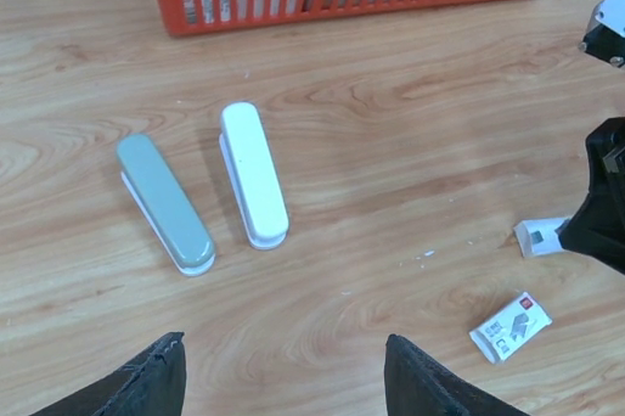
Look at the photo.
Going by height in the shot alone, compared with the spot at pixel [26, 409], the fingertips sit higher.
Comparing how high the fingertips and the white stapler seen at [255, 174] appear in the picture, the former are lower.
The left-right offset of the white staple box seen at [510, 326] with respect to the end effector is 16.9 cm right.
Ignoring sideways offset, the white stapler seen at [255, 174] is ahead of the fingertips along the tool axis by 21.9 cm.
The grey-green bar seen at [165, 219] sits 23.9 cm from the gripper's fingertips.
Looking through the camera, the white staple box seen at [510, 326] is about 39.9 cm away.
